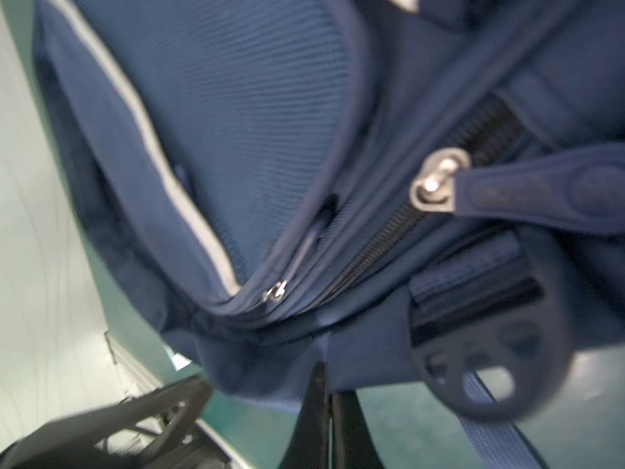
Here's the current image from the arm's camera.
How far is the spot at (321, 401) from me, looking through this camera?
7.4 cm
Taking the spot at (280, 325) as the closer one, how much farther is the spot at (33, 251)?
32.5 cm
What's the camera's distance to the spot at (60, 294)?
48.2 cm
Give me the range from the camera to the spot at (154, 58).
10.0 cm
